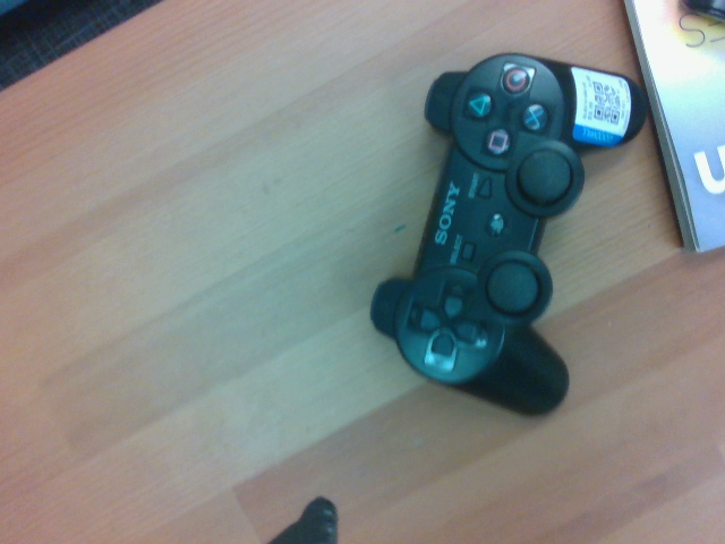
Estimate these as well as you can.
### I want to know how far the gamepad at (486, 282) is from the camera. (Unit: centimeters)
26.1 cm

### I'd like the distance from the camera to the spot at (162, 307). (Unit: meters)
0.309 m

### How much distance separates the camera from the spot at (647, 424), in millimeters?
303 mm

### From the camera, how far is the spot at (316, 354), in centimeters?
30.7 cm

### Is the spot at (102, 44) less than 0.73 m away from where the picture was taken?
yep

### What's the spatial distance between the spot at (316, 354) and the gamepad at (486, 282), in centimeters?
8.8 cm

